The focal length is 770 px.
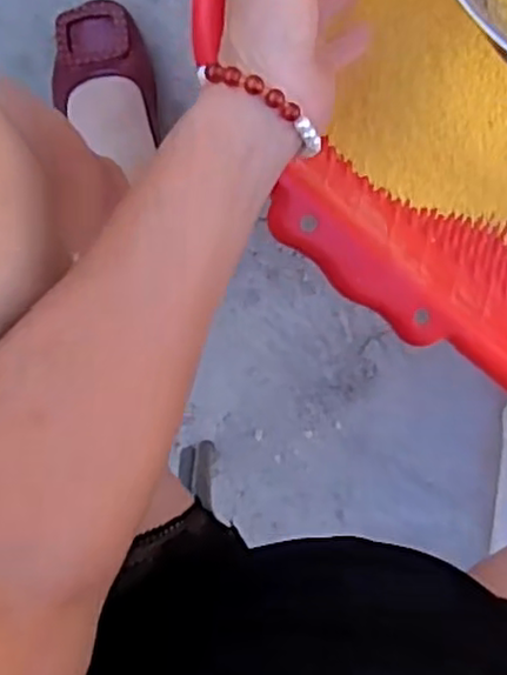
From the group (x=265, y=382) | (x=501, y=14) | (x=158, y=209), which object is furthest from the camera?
(x=265, y=382)

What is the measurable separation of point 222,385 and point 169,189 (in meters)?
0.46

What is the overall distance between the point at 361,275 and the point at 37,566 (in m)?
0.25

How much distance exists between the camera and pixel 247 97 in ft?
0.99

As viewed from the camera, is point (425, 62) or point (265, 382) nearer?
point (425, 62)

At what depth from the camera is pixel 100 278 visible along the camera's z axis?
29.2cm

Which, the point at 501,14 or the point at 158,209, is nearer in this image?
the point at 158,209

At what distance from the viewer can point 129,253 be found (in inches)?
11.60

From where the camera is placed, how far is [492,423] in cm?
75.7

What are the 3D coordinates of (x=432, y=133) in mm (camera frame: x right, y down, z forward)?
(126, -143, 522)

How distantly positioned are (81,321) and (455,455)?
56.5 centimetres

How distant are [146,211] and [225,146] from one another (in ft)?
0.13

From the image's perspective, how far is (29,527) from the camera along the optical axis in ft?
0.87

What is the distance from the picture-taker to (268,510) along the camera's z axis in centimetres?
77.2

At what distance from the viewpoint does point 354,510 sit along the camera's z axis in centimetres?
77.8

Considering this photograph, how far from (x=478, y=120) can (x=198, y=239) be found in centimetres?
31.0

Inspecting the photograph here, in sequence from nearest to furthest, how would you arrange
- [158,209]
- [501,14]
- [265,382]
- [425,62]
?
[158,209] < [501,14] < [425,62] < [265,382]

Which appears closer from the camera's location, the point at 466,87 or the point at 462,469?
the point at 466,87

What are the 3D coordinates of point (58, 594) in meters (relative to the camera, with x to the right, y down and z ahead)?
(-0.062, 0.081, 0.270)

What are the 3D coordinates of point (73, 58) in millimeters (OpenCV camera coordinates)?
(-152, -236, 640)

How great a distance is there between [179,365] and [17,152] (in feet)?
0.34

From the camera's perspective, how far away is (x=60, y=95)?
655 millimetres

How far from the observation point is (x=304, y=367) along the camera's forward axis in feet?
2.44
